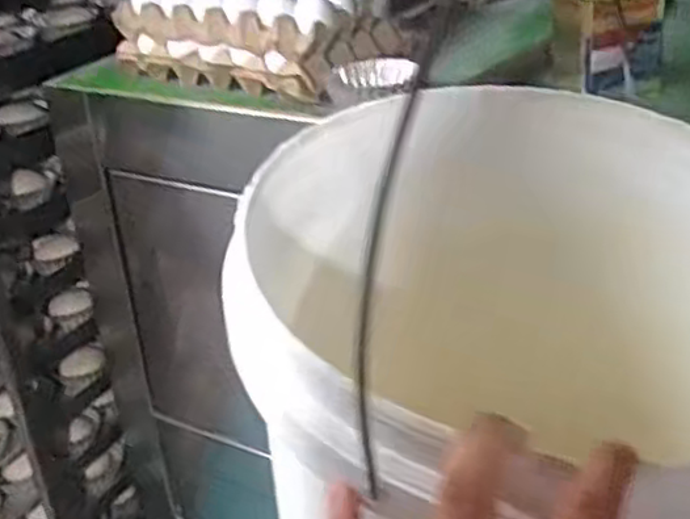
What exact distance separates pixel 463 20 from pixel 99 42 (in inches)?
19.53

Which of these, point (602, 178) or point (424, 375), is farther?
point (424, 375)

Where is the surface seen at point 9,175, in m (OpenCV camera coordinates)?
(-0.445, -0.112, 1.154)

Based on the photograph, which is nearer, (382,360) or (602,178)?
(602,178)

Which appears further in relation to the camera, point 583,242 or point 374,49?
point 374,49

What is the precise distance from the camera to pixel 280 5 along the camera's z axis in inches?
35.20

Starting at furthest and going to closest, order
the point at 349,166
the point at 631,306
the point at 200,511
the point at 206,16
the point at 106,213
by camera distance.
1. the point at 200,511
2. the point at 106,213
3. the point at 206,16
4. the point at 631,306
5. the point at 349,166

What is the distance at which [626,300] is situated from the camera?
0.621 m

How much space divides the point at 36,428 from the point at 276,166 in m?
0.900

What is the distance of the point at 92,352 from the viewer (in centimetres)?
138.4

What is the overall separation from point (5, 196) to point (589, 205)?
0.838 metres

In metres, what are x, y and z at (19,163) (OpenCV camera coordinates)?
(-0.435, -0.128, 1.159)

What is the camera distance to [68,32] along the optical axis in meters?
1.157

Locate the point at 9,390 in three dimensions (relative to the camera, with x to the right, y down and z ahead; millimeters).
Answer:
(-455, 178, 1186)

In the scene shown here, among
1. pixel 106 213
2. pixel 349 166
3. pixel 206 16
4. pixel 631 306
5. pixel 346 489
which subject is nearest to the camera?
pixel 346 489

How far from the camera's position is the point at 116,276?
1.180m

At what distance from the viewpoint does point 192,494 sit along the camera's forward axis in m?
1.424

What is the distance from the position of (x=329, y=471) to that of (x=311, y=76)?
0.583 metres

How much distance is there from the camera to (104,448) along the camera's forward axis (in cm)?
137.8

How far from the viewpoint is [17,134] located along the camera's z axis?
3.712 feet

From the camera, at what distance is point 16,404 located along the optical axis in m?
1.185

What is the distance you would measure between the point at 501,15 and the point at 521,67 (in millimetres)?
179

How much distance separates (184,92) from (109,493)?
0.726 meters
